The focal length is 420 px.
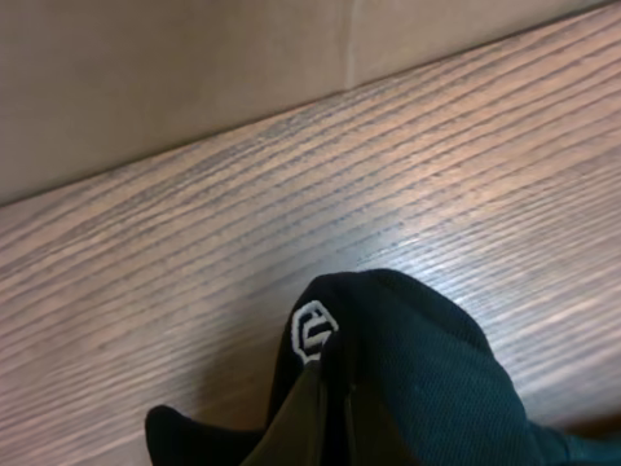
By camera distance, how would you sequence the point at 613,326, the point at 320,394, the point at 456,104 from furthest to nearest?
the point at 456,104
the point at 613,326
the point at 320,394

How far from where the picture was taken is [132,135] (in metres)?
0.189

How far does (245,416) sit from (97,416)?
0.206 ft

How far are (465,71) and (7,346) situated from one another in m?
0.253

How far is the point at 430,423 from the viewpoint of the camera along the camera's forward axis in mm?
98

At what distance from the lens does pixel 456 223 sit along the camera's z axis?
0.192 metres

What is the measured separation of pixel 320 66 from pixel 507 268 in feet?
0.405

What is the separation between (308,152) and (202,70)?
0.064m

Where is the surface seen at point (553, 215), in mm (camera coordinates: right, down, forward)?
(114, -8, 189)

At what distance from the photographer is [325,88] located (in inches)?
8.01

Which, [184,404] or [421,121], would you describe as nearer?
[184,404]

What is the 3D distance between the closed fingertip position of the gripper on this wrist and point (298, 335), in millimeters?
20

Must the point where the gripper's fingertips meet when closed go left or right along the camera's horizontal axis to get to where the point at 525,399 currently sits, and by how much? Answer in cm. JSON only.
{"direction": "right", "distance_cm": 8.5}

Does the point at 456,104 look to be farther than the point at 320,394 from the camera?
Yes

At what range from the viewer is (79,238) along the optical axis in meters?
0.204

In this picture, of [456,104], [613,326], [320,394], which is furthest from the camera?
[456,104]

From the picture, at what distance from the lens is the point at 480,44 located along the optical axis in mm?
215

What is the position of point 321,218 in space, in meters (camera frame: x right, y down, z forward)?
(0.005, -0.007, 0.198)

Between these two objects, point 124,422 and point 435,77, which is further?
point 435,77

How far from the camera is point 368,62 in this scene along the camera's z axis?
7.69 inches

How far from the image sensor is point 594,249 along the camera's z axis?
184mm

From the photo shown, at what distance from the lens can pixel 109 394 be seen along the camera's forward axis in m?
0.184

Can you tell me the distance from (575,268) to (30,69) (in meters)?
0.222

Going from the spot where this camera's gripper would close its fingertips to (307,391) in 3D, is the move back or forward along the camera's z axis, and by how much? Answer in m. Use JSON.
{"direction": "back", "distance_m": 0.018}

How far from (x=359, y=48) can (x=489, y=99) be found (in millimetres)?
75

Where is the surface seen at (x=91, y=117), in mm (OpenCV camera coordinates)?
(-84, -45, 167)

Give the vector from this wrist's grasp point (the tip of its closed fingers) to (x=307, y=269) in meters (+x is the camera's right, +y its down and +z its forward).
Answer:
(-0.006, -0.017, 0.097)
